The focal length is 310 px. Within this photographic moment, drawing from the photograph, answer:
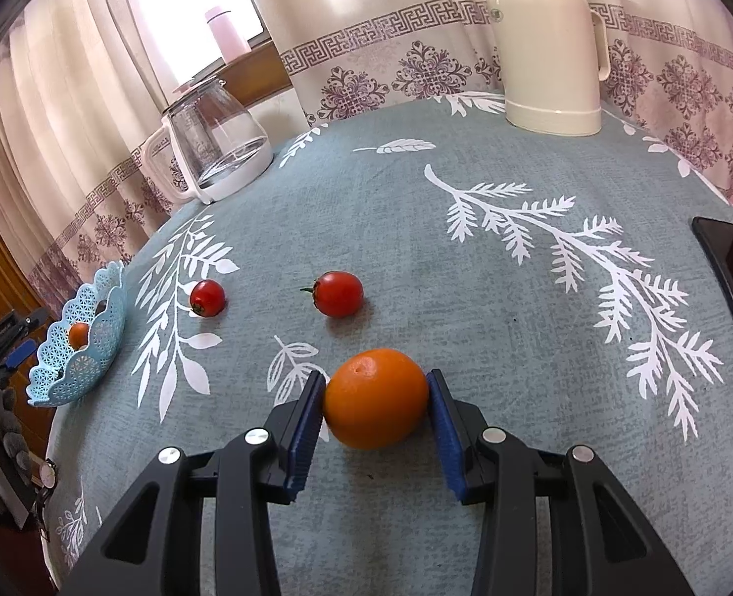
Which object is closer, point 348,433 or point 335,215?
point 348,433

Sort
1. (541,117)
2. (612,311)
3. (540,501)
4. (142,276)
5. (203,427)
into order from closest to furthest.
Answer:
(540,501) < (612,311) < (203,427) < (541,117) < (142,276)

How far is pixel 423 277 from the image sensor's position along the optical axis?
173 millimetres

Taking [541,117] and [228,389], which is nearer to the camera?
[228,389]

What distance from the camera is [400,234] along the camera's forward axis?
206 millimetres

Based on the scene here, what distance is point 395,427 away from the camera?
0.098 meters

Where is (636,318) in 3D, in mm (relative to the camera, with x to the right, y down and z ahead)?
(133, 10, 106)

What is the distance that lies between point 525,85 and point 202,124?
17.83 inches

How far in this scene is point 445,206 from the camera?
8.30 inches

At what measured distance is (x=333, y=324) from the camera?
174 mm

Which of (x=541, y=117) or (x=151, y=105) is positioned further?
(x=151, y=105)

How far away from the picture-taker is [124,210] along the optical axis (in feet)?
2.228

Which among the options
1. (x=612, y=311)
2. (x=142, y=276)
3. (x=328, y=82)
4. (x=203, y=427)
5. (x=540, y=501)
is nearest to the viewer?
(x=540, y=501)

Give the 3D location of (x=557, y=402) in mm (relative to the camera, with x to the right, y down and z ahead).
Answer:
(78, 43, 102)

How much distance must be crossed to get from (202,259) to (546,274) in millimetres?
318

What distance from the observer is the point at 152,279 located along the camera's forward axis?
1.044 ft

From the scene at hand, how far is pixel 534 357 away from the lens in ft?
0.390

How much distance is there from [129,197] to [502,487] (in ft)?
3.058

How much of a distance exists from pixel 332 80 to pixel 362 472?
58.8cm

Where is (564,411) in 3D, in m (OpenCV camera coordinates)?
(0.080, 0.046, 0.098)

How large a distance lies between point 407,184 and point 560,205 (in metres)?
0.127

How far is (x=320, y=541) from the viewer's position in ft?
0.311

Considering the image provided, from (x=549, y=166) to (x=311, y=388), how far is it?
9.78 inches
